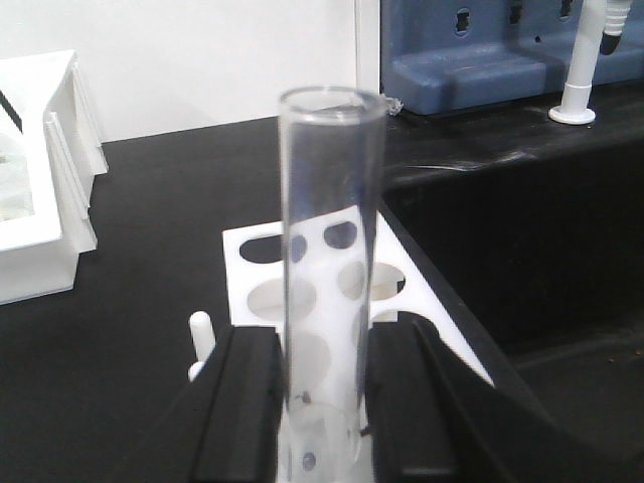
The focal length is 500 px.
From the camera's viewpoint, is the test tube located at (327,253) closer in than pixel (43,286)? Yes
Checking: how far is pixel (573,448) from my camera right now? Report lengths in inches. Approx. 2.6 inches
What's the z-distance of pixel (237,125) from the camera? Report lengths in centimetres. Approx. 58.4 centimetres
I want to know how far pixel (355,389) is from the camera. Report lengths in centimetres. Approx. 10.8 centimetres
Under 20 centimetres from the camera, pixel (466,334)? No
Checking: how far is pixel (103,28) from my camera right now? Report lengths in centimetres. Approx. 50.7 centimetres
